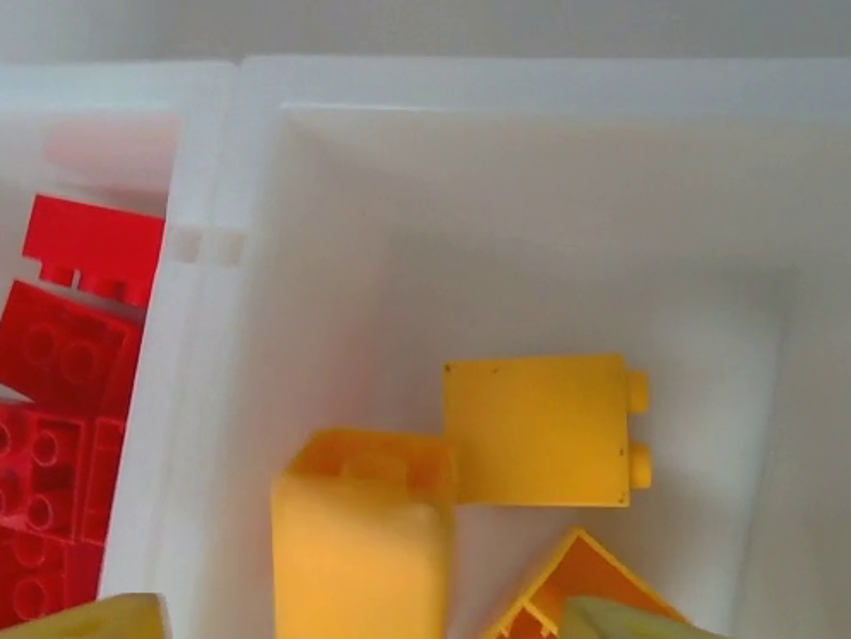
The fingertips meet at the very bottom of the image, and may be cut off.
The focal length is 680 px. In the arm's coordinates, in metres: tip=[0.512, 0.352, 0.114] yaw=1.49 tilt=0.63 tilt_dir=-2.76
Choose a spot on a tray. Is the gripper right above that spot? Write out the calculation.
Tray: at (495, 88)
Spot straight below the gripper: (402, 595)
Gap right in the picture ~ 0.017 m
Gap up in the picture ~ 0.085 m
Picture right, in the arm's axes = (cos(yaw), sin(yaw)) = (cos(1.49), sin(1.49)) = (0.081, 0.997)
Picture up, in the arm's axes = (-sin(yaw), cos(yaw)) = (-0.997, 0.081)
Move = gap right * picture right + gap up * picture up = 0.017 * (0.081, 0.997) + 0.085 * (-0.997, 0.081) = (-0.083, 0.024) m
Target = tip + move = (0.512, 0.352) + (-0.083, 0.024) = (0.429, 0.376) m
Distance to move = sqrt((-0.083)**2 + 0.024**2) = 0.086 m
Lined up (within 0.02 m)? 0.086 >= 0.02, so no
